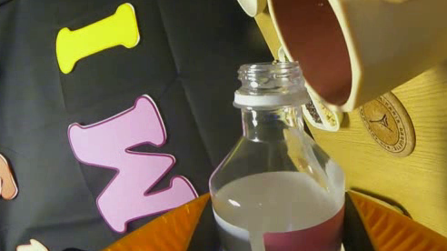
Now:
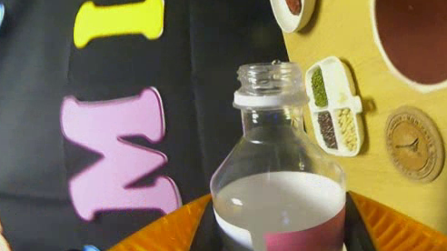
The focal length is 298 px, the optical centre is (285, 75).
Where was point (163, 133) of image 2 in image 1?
[166, 135]
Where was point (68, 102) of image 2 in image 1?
[73, 128]
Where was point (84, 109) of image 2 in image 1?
[89, 131]
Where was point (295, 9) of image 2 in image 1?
out of view
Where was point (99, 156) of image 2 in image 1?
[115, 171]
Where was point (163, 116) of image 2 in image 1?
[162, 120]
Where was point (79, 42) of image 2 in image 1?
[65, 68]
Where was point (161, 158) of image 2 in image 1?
[170, 160]
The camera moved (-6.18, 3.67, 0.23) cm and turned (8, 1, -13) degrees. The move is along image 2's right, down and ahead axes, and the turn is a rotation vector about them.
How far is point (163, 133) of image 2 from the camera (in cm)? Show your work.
Match in image 1: (166, 135)
Lens distortion: too large to triangulate
Estimated depth ≈ 66.4 cm
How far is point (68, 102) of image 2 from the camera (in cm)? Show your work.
Match in image 1: (73, 128)
Lens distortion: too large to triangulate
Estimated depth ≈ 64.9 cm
